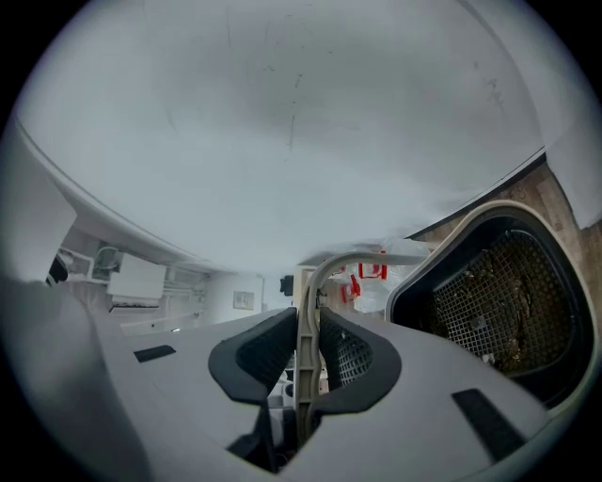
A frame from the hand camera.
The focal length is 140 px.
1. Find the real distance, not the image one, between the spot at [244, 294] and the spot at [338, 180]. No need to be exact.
About 2916 mm, straight-line.
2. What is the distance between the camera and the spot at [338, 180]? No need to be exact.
It's about 432 mm away.
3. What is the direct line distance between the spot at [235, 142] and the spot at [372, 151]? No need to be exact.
Estimated: 353 mm.
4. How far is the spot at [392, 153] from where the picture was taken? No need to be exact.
The camera is 313 mm from the spot at [392, 153].
